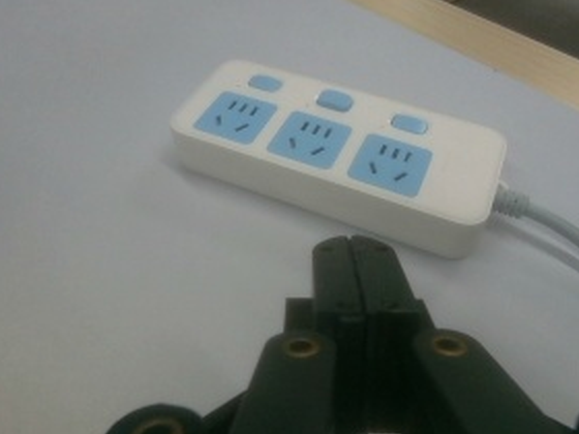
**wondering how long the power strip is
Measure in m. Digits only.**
0.164

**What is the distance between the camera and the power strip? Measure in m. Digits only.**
0.219

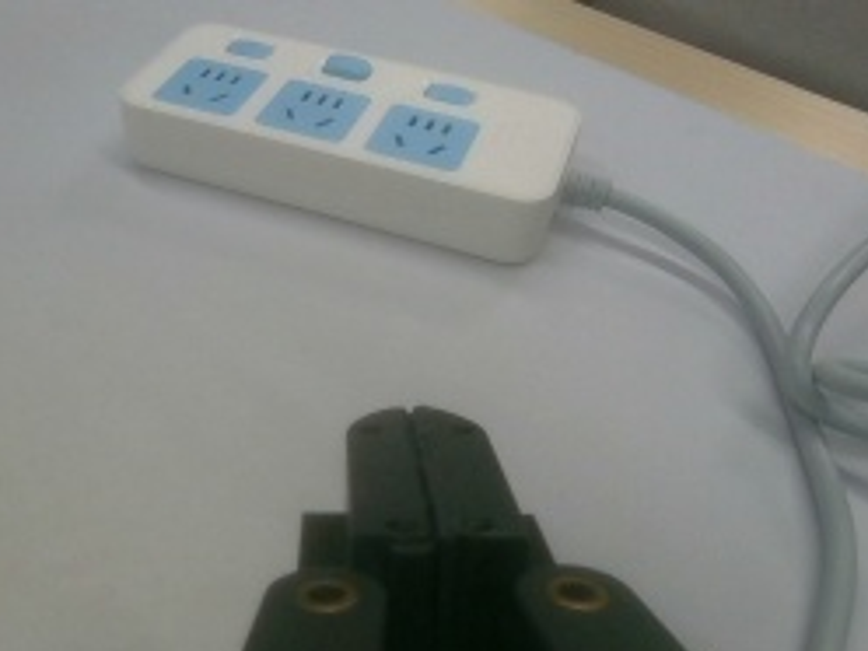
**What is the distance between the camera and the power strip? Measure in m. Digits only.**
0.267

